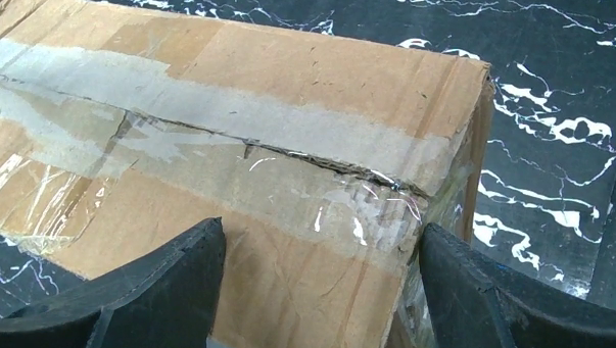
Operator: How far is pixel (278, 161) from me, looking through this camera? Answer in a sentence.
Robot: Pixel (278, 161) sits about 157 mm away.
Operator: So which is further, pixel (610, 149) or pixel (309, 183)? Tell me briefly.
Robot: Pixel (610, 149).
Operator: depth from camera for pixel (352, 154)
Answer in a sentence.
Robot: The camera is 150 mm from pixel (352, 154).
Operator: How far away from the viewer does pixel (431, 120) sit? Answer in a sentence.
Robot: That's 148 mm.
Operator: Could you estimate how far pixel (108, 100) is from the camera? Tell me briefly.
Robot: About 197 mm.
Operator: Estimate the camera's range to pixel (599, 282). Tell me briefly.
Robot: 303 mm from the camera.
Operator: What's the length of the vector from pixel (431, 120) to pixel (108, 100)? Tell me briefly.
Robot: 139 mm or so.
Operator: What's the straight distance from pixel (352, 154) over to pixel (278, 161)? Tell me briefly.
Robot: Around 27 mm.
